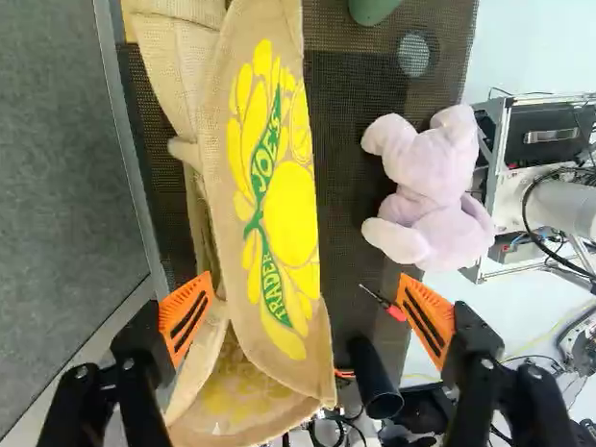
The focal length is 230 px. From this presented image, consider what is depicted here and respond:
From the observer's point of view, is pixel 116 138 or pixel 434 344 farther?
pixel 116 138

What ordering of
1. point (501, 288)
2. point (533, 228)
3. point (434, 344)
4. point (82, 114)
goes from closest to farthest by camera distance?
point (434, 344) < point (82, 114) < point (533, 228) < point (501, 288)

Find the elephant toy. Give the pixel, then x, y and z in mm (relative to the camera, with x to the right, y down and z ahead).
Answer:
[434,163], at (210, -92, 351)

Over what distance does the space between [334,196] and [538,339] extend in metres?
2.326

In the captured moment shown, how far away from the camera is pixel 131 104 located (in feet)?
1.328

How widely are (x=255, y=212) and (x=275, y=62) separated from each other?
159 mm

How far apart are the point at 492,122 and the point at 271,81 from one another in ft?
2.092

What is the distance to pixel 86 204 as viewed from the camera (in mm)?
320

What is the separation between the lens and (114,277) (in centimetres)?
36.7

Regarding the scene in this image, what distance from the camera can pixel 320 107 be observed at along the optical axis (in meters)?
0.427

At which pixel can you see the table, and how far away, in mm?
[360,86], 420 mm

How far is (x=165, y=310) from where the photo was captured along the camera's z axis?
0.135 m

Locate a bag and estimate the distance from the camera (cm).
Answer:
(215, 97), 16.2 cm

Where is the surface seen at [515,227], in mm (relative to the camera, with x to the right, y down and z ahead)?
(646, 11, 653)

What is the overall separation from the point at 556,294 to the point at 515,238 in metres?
1.376

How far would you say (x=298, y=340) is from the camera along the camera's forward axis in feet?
0.946

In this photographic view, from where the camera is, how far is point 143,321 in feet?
0.381

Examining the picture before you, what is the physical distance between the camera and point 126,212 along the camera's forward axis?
405mm

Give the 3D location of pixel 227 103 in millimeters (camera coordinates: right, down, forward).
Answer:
(-54, -91, 179)
